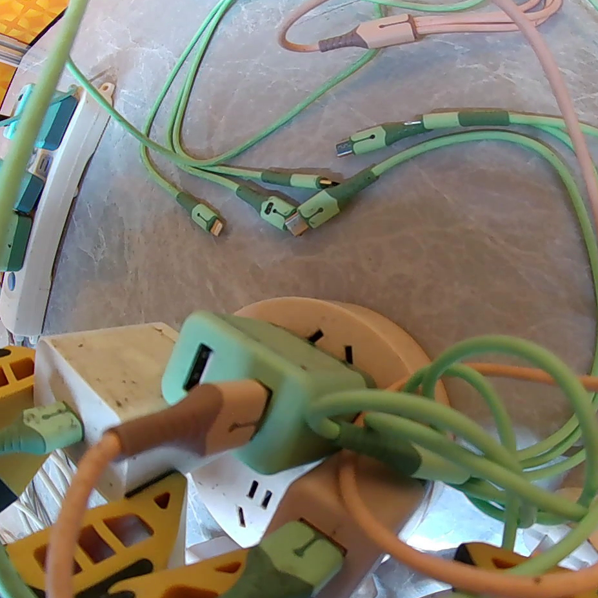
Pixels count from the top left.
1. If you stood behind the lens, would the round beige-and-white socket at <357, 328> be on your right compared to the white power strip at <55, 193>?
A) yes
B) no
A
2. When the mint-green adapter at <295, 411> is spotted before the white power strip at <55, 193> during a straight side-to-side glance across the photo, toward which side, left or right, is the glance moving?
A) left
B) right
A
3. Suppose the mint-green adapter at <295, 411> stays put and the white plug at <99, 375> is blown away from it. Would the white plug at <99, 375> drift to the right in the photo?
A) yes
B) no
B
4. Using a depth slice that isolates whichever of the round beige-and-white socket at <357, 328> and the white power strip at <55, 193> is nearer, would the slice contain the white power strip at <55, 193>?
A) no
B) yes
A
5. If the pinkish adapter at <312, 500> tows the white plug at <99, 375> behind it, which way is the pair heading in the image, right or left?
A) right
B) left
A
6. If the image is read out row by row starting from the top, is the mint-green adapter at <295, 411> reached after the white power strip at <55, 193>?
A) yes
B) no
A
